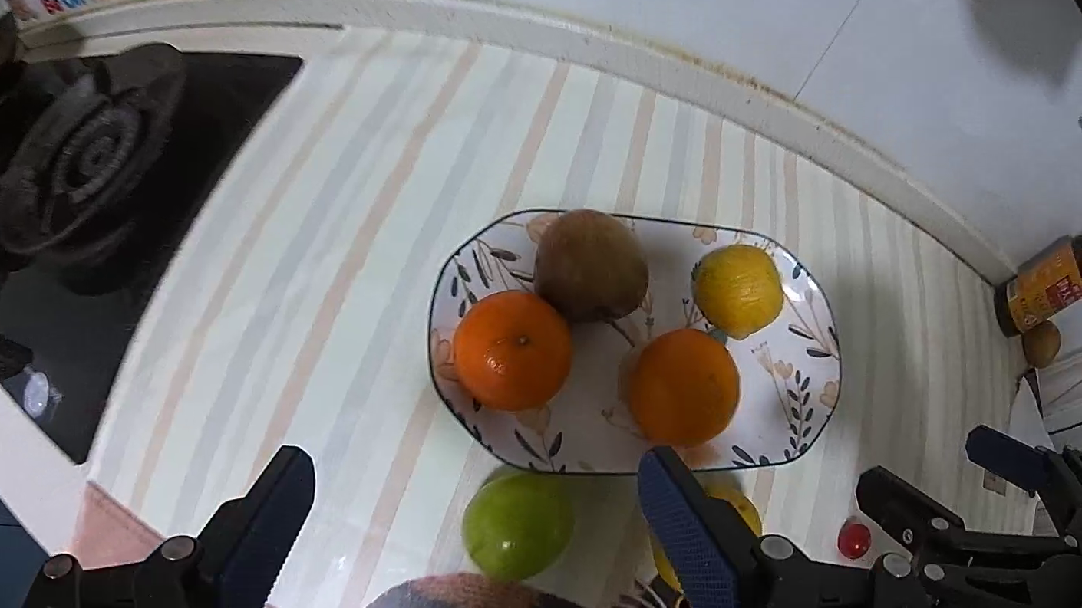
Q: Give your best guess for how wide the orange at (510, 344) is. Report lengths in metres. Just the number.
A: 0.060
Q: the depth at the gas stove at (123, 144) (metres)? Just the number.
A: 0.318
